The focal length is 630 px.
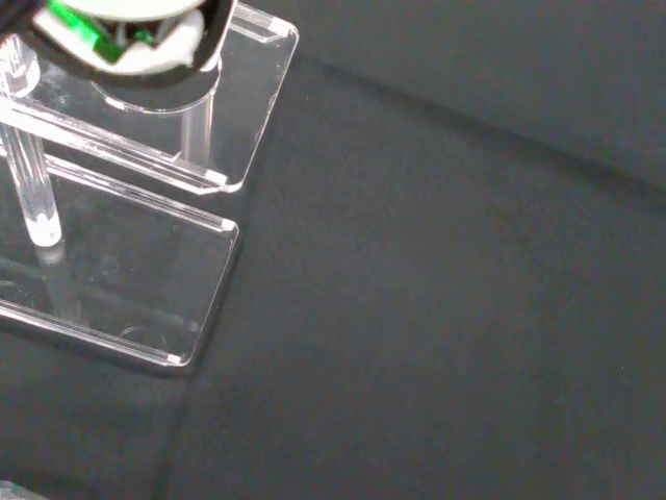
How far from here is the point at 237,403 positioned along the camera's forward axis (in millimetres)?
360

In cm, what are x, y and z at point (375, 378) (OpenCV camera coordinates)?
(2.4, 7.9, 39.1)

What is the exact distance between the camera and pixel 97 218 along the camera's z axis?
0.381 metres

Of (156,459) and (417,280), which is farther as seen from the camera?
(417,280)

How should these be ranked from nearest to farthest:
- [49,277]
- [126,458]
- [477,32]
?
[126,458] < [49,277] < [477,32]

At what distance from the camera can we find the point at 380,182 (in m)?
0.453

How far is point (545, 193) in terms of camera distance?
49.5 cm

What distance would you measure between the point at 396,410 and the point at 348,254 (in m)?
0.105

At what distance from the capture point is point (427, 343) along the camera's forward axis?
41.1 centimetres

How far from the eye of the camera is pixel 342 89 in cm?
47.9

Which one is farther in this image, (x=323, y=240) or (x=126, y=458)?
(x=323, y=240)

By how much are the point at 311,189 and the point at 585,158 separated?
0.240m

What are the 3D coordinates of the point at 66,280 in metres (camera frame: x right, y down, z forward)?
(-0.152, 0.017, 0.360)

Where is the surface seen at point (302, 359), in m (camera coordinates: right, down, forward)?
(-0.020, 0.065, 0.381)

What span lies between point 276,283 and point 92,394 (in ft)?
0.399

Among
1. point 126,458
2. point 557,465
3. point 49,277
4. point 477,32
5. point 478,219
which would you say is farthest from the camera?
point 477,32

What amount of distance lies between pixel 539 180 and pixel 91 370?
0.350m

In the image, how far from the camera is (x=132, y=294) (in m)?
0.368

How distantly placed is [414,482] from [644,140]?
1.209 feet

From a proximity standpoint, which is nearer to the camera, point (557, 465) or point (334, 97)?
point (557, 465)

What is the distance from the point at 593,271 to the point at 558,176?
82 millimetres

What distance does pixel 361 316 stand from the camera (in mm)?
405

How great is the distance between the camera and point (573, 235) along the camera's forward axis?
0.485 m
